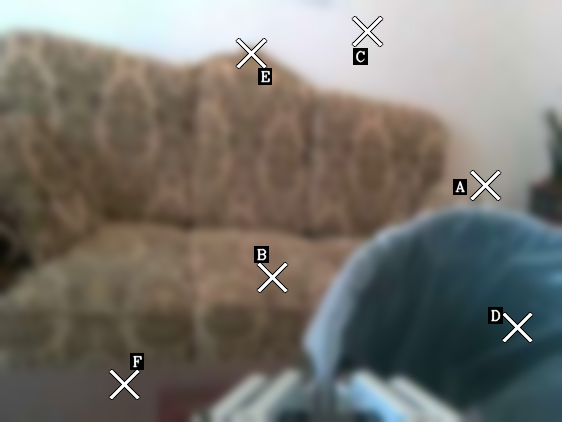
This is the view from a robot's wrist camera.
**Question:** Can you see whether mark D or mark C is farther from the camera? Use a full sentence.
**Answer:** Measured from the camera, the farther of mark D and mark C is mark C.

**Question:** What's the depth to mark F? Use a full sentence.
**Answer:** Mark F lies at roughly 78 centimetres from the camera.

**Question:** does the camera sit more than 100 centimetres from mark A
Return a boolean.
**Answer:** true

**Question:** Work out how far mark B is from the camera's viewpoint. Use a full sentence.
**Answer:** The z-distance from the camera to mark B is 136 centimetres.

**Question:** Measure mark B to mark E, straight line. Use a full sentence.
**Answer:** Measured in 3D, the distance from mark B to mark E is 97 centimetres.

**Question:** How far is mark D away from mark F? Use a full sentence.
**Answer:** The distance of mark D from mark F is about 72 centimetres.

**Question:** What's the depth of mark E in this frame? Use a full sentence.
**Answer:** The distance between the lens and mark E is 197 centimetres.

